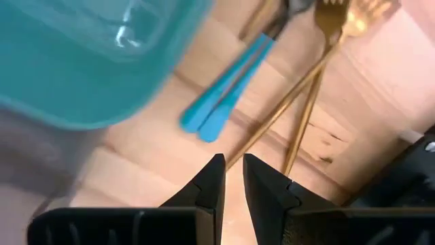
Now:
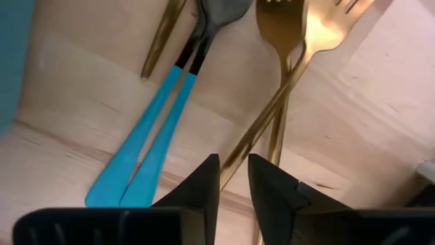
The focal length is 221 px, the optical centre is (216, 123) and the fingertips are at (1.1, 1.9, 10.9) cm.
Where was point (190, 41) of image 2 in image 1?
[274, 18]
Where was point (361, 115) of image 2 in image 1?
[368, 88]
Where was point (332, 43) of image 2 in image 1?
[357, 32]
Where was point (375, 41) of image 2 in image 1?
[382, 37]
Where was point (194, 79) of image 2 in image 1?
[271, 44]
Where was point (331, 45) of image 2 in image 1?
[356, 33]
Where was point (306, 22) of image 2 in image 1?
[345, 16]
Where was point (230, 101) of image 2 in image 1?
[288, 63]
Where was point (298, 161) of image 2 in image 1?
[323, 115]
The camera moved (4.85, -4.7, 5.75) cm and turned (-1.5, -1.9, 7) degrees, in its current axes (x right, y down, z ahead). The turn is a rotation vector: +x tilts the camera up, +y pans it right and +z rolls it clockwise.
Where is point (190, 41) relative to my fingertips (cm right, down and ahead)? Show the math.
Same point in image 1: (274, 18)
Lens distortion: small
Without the rotation = (274, 18) rotated by (1.5, 1.9, -7) degrees = (269, 3)
Disparity in x = 269 - 190 = 79 px
Pixels from centre = 269 - 216 = 53 px
Depth = (focal length · move right - pixels from centre · move ahead) / disparity = (221 · 4.85 - 53 · 5.75) / 79 = (1071.85 - 304.75) / 79 = 767.1 / 79 = 9.7 cm
Right of the camera = (x - centre x) · depth / focal length = (190 - 216) · 9.7 / 221 = -1.1 cm
Down from the camera = (y - centre y) · depth / focal length = (41 - 123) · 9.7 / 221 = -3.6 cm
Offset = (right, down, depth) - fingertips = (-1.1, -3.6, 9.7) - (1.1, 1.9, 10.9) = (-2.2, -5.5, -1.2) cm
Would closing now pinch that exact spot? no
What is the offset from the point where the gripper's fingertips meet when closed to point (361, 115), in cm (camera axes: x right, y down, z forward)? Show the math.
Same point in image 1: (368, 88)
Lens distortion: small
Without the rotation = (368, 88) rotated by (1.5, 1.9, -7) degrees = (374, 62)
Disparity in y = 62 - 115 = -53 px
Pixels from centre = 62 - 123 = -61 px
Depth = (focal length · move down - pixels from centre · move ahead) / disparity = (221 · (-4.7) - (-61) · 5.75) / (-53) = (-1038.7 - (-350.75)) / (-53) = -687.95 / (-53) = 13.0 cm
Right of the camera = (x - centre x) · depth / focal length = (361 - 216) · 13.0 / 221 = 8.5 cm
Down from the camera = (y - centre y) · depth / focal length = (115 - 123) · 13.0 / 221 = -0.5 cm
Offset = (right, down, depth) - fingertips = (8.5, -0.5, 13.0) - (1.1, 1.9, 10.9) = (7.4, -2.4, 2.1) cm
Would closing now pinch that exact spot? no
